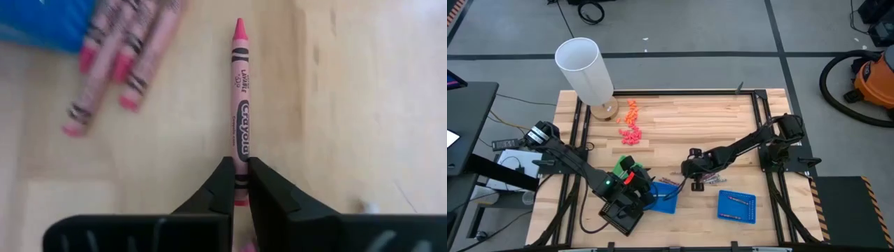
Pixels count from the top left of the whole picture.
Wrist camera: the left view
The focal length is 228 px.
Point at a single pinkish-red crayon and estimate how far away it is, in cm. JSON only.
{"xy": [240, 105], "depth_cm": 10.9}
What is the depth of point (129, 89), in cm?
10.5
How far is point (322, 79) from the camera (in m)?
0.117
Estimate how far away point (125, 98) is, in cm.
10.5
